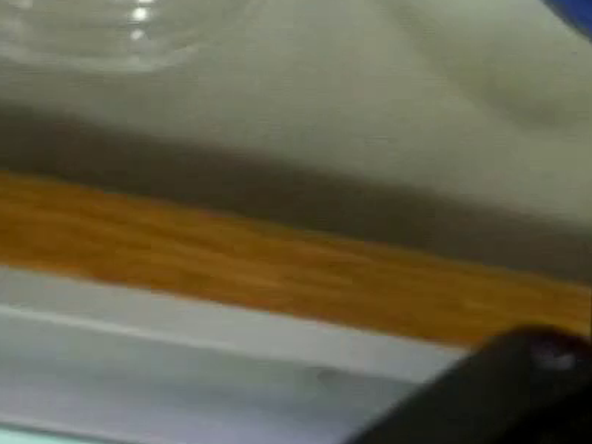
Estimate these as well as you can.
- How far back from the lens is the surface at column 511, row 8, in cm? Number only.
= 29.8
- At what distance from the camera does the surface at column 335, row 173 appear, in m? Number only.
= 0.372
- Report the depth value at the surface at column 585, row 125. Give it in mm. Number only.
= 329
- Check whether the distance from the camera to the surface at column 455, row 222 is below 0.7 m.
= yep
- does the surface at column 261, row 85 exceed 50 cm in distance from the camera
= nope
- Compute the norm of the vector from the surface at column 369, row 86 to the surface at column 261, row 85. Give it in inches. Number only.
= 1.3
